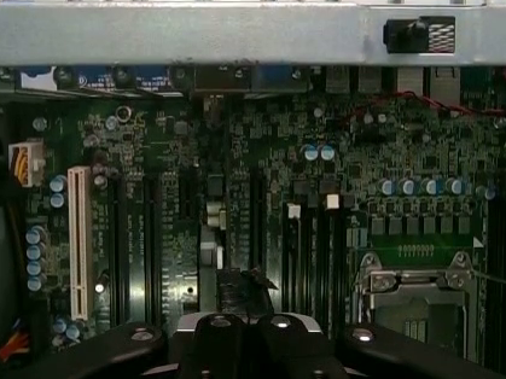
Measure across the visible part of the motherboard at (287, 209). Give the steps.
Actual span ≈ 27.4 cm
Edge pixels: (26, 202), (489, 215)
Apparent span = √((489 − 26)² + (215 − 202)²) = 463 px
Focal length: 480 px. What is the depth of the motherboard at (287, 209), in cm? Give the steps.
Distance from the camera = focal length × actual span ÷ apparent span = 480 × 27.4 ÷ 463 = 28.4 cm
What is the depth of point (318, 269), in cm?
28.1
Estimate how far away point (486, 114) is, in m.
0.280
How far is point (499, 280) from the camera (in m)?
0.260
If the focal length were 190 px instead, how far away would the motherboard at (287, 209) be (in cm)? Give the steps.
Distance from the camera = focal length × actual span ÷ apparent span = 190 × 27.4 ÷ 463 = 11.2 cm
